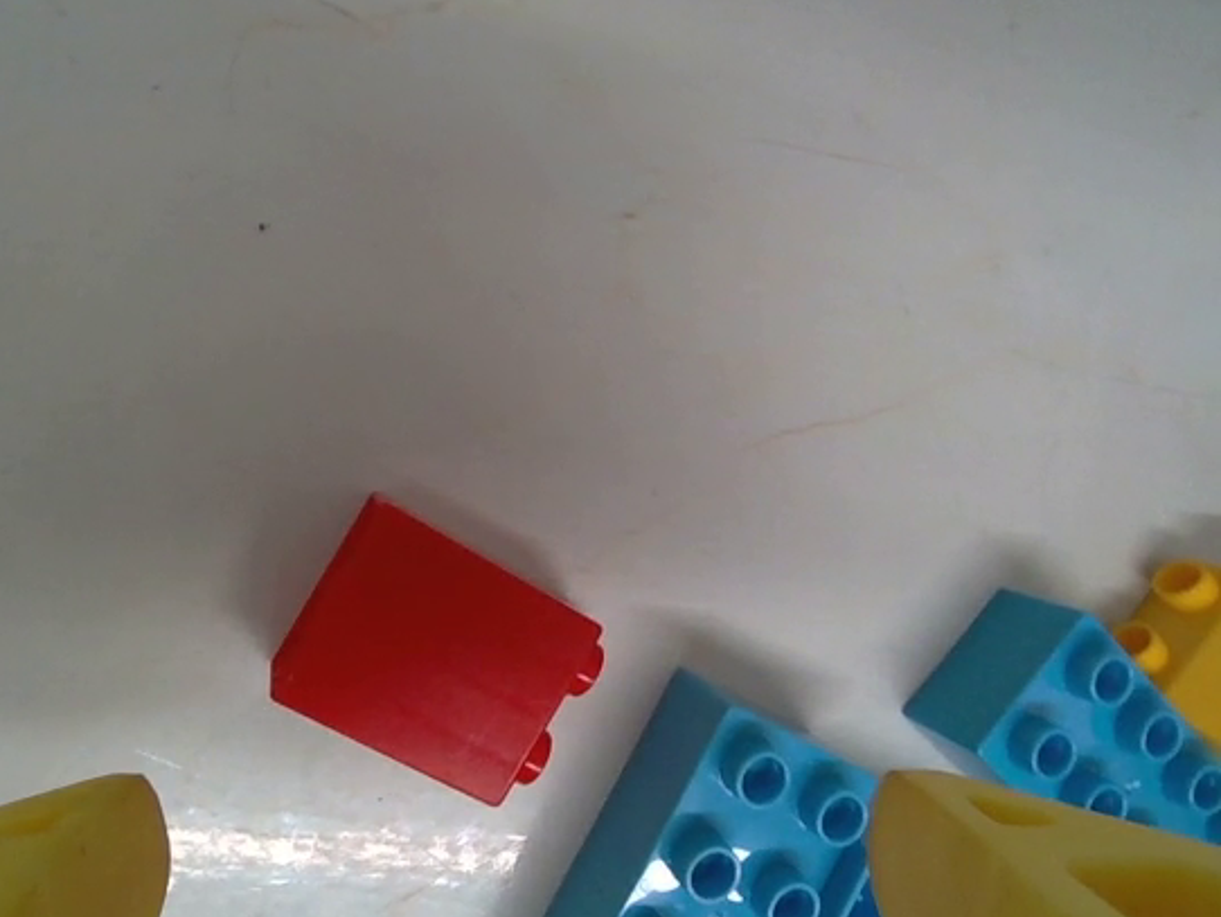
Is the red lego at (422, 650) thinner than 8 cm in width? Yes or no?
Yes.
When the red lego at (422, 650) is moved to the blue brick at (1032, 692), does it go right or left in the photo?
Right.
